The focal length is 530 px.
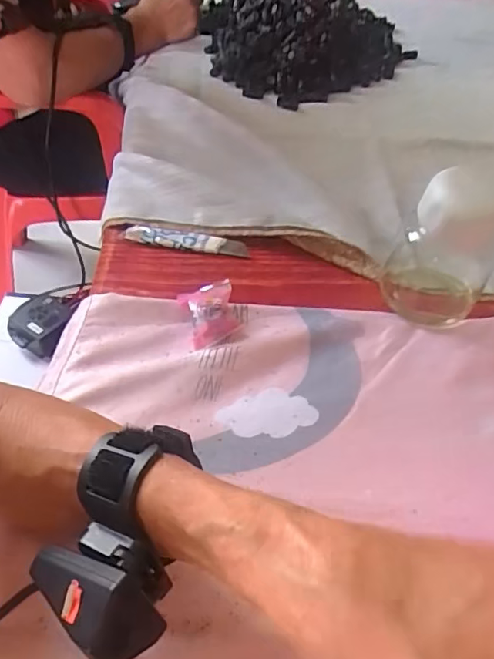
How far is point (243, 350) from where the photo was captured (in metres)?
0.402

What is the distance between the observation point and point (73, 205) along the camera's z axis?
0.834m

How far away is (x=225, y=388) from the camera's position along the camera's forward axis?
14.92 inches

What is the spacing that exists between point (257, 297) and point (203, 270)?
5.9 centimetres

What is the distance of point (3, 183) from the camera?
823 millimetres

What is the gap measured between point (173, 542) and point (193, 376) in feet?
0.590

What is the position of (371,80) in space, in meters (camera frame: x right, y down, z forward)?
(0.164, -0.331, 0.752)

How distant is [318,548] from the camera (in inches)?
6.39

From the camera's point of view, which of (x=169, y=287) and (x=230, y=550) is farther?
(x=169, y=287)

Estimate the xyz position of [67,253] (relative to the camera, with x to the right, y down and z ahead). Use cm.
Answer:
(-41.5, -17.4, 121.1)

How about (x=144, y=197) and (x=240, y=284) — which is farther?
(x=144, y=197)

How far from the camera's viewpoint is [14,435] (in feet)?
0.858

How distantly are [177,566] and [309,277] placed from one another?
275 mm

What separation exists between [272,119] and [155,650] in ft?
1.908

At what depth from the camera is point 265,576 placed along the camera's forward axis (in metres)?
0.162

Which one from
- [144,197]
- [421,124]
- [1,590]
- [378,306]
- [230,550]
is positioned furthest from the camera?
[421,124]

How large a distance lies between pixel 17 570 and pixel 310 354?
24.7 centimetres

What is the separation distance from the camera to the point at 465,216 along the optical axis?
1.254 feet

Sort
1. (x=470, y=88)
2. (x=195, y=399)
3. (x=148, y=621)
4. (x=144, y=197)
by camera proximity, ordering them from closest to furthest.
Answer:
1. (x=148, y=621)
2. (x=195, y=399)
3. (x=144, y=197)
4. (x=470, y=88)

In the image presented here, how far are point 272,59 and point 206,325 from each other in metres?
0.472

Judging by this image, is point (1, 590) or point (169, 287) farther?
point (169, 287)

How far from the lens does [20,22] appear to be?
1.965 ft

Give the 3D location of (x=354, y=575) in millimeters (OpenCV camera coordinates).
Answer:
(31, 71, 152)
